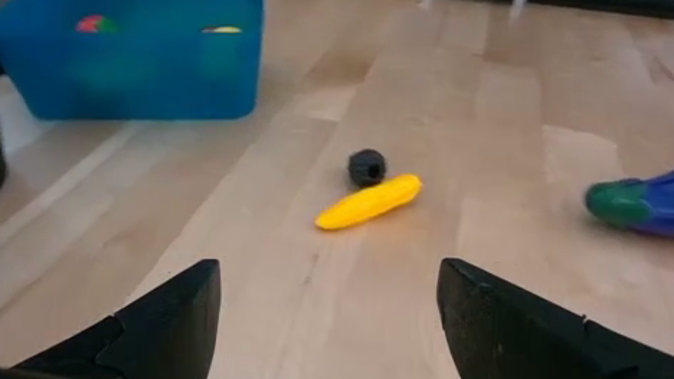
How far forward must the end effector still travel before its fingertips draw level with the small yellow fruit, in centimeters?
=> 13.9 cm.
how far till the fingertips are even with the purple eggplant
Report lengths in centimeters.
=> 12.4 cm.
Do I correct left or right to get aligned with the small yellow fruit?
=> Right.
